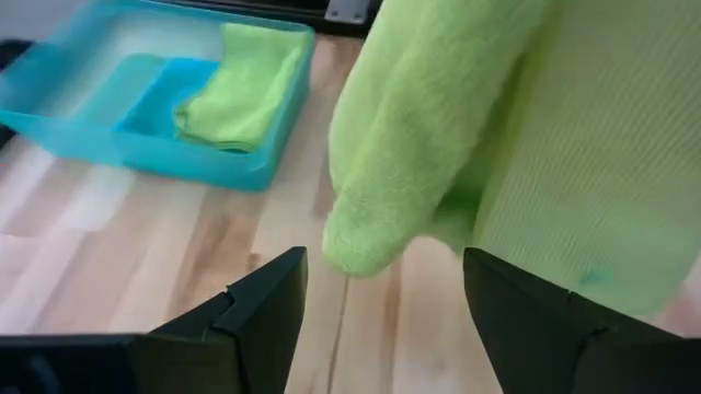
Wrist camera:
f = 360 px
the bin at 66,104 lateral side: left
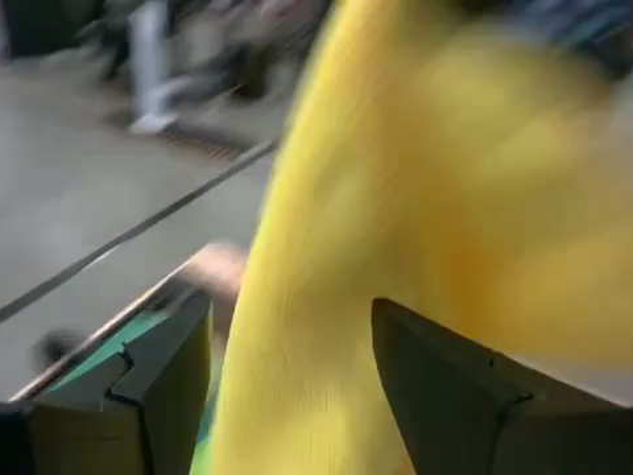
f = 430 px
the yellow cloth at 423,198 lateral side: right
